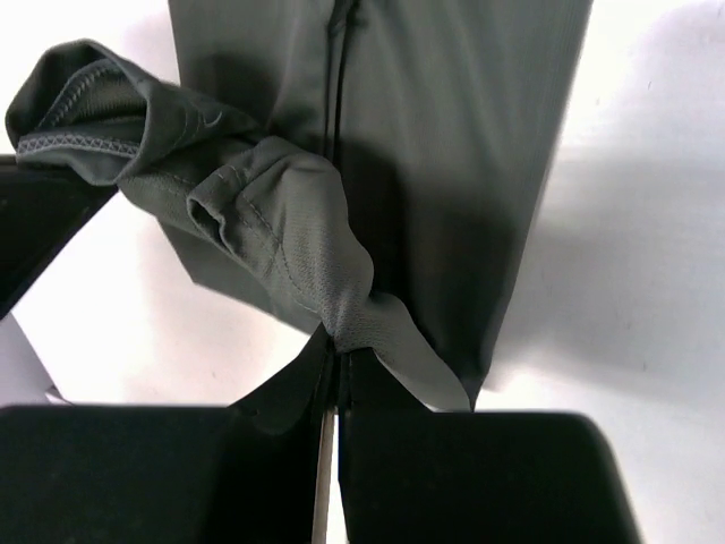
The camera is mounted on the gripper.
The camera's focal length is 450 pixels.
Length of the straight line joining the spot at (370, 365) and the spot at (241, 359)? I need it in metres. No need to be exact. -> roughly 0.29 metres
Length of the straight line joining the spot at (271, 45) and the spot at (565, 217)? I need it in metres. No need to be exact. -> roughly 0.16 metres
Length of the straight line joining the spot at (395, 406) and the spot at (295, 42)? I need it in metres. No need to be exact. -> roughly 0.19 metres
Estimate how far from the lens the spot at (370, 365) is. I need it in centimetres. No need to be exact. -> roughly 10 centimetres
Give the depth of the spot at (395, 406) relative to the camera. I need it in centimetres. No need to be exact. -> roughly 8 centimetres
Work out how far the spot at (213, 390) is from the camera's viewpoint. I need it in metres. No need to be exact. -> roughly 0.43 metres
